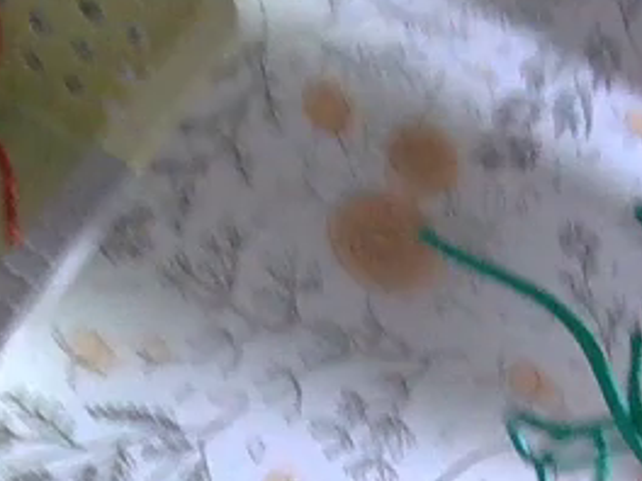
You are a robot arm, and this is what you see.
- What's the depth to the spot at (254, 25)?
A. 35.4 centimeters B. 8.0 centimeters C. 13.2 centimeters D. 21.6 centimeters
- A.
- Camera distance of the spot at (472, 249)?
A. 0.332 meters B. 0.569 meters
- A.
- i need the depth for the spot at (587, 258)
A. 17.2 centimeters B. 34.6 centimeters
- B.
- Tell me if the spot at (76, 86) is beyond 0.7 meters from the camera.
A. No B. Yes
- A.
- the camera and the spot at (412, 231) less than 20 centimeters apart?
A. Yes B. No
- B.
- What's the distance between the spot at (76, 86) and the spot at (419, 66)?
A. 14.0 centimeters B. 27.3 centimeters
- A.
